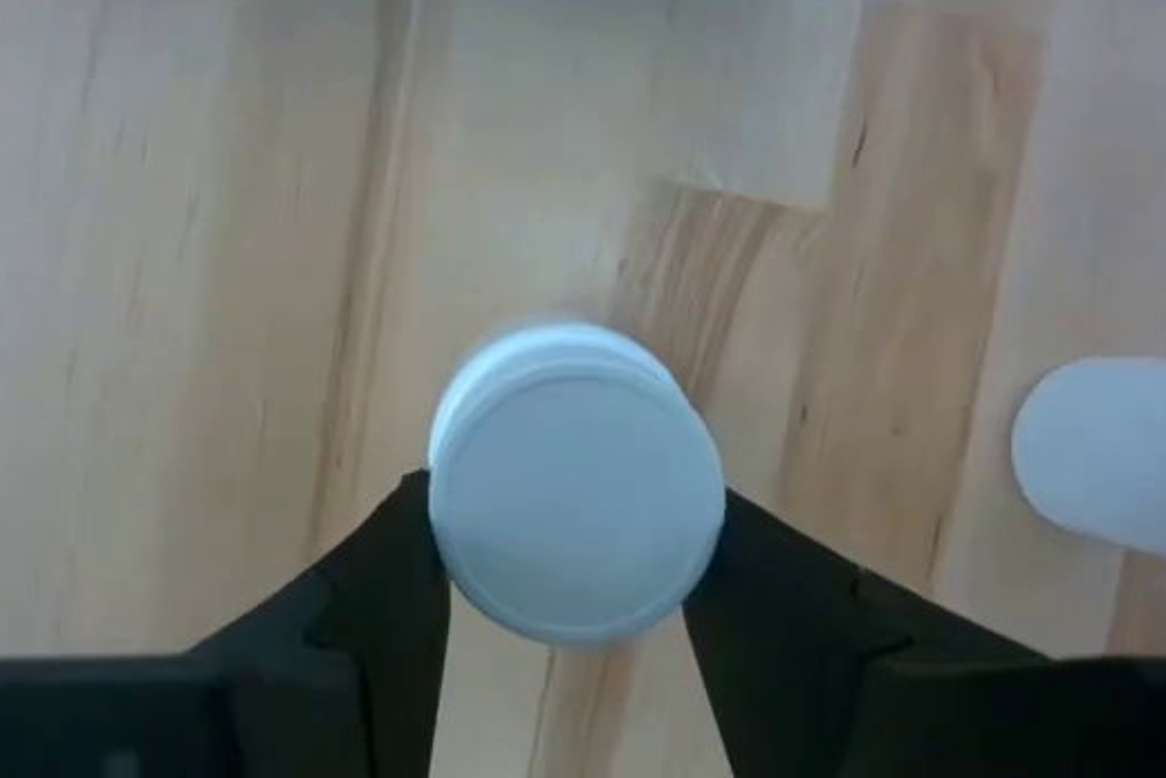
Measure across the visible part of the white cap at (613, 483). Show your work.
Actual size ≈ 3.4 cm
Endpoints: (431, 483), (723, 483)
Size in the image = 723 - 431 = 292 px
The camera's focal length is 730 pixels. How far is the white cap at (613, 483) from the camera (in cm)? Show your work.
Distance from the camera = focal length × actual size / size in the image = 730 × 3.4 / 292 = 8.5 cm
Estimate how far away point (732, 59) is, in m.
0.173
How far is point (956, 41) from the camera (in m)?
0.176
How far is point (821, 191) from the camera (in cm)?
17.6
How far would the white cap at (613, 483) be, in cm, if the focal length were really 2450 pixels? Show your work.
Distance from the camera = focal length × actual size / size in the image = 2450 × 3.4 / 292 = 28.5 cm
